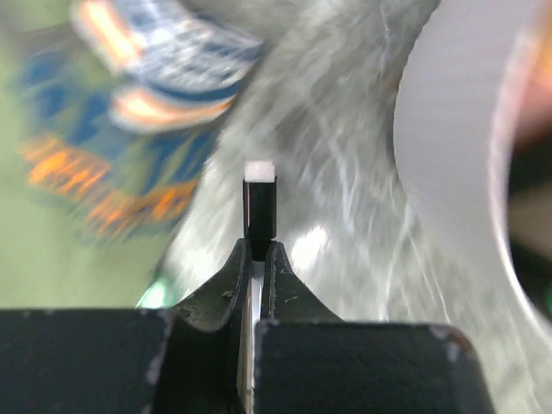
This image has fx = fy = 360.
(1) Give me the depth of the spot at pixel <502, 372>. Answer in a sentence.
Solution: I'd estimate 21.7 centimetres.
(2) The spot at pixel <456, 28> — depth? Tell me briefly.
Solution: 10.5 centimetres.
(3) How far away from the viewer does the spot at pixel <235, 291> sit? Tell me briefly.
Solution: About 9.0 centimetres.
